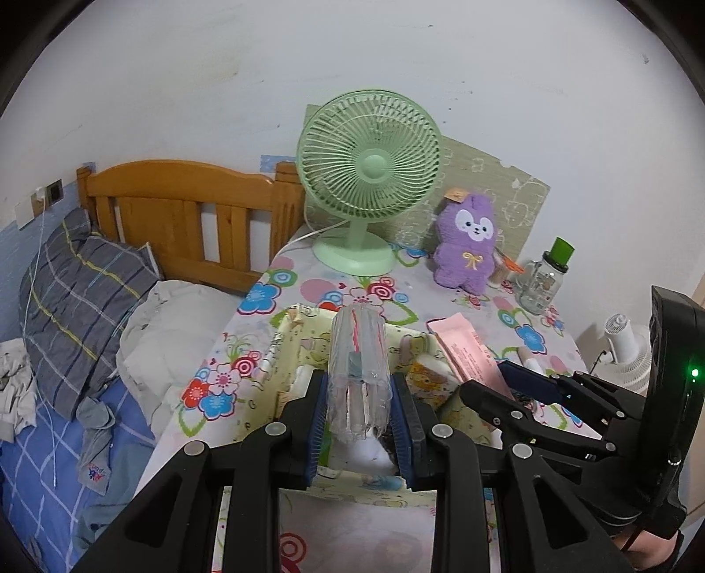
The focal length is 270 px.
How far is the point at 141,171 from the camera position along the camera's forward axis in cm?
52.7

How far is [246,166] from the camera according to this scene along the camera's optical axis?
21.58 inches

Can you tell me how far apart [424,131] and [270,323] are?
34.5 cm

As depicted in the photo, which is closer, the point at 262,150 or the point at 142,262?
the point at 262,150

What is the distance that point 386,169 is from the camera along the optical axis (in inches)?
13.13

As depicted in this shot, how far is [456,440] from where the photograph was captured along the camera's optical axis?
0.238 ft

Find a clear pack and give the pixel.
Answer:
(357,366)

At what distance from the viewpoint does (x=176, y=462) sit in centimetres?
5.7

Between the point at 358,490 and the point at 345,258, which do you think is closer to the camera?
the point at 358,490

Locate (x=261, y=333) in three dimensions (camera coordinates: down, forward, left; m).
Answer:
(0.034, 0.345, 0.126)

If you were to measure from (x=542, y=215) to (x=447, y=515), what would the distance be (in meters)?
0.71

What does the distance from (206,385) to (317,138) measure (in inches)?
13.54

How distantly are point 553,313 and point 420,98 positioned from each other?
61.2 centimetres

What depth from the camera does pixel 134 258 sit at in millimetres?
603

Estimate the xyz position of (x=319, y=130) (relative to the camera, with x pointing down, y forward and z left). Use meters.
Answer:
(-0.239, 0.307, 0.049)

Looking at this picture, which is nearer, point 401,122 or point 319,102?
point 401,122

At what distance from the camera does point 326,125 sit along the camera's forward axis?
0.987 ft

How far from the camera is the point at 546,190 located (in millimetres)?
489
